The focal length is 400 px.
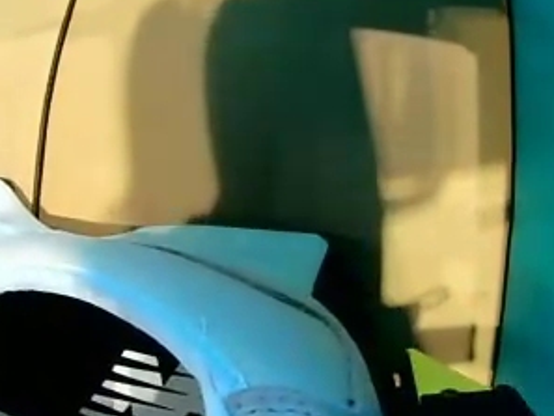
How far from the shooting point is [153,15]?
0.159 metres

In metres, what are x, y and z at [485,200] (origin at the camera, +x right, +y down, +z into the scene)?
(0.083, -0.003, 0.143)

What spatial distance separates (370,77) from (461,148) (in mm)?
47

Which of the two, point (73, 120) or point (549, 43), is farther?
point (73, 120)

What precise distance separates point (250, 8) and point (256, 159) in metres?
0.066

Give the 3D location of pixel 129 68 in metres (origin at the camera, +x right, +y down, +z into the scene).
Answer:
(-0.068, -0.060, 0.160)

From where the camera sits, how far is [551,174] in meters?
0.113

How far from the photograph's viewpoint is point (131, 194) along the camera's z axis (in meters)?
0.159

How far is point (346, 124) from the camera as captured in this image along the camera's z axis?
149 millimetres

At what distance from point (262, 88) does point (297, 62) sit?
0.058ft

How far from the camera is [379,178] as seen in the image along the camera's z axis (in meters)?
0.148

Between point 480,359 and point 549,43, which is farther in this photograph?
point 480,359

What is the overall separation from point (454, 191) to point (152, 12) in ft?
0.507

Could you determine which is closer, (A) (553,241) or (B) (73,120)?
(A) (553,241)

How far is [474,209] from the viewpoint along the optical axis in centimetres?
14.3

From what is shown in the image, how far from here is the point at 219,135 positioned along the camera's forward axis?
0.155 meters

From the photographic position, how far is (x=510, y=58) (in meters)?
0.142

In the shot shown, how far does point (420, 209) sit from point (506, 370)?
7.9 centimetres

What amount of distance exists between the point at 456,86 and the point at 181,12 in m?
0.124

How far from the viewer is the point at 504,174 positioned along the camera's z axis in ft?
0.466

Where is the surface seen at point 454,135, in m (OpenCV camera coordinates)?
(0.070, -0.030, 0.144)

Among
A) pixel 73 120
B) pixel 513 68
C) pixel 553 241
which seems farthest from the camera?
pixel 73 120

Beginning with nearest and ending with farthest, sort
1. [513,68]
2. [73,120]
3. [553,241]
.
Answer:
1. [553,241]
2. [513,68]
3. [73,120]
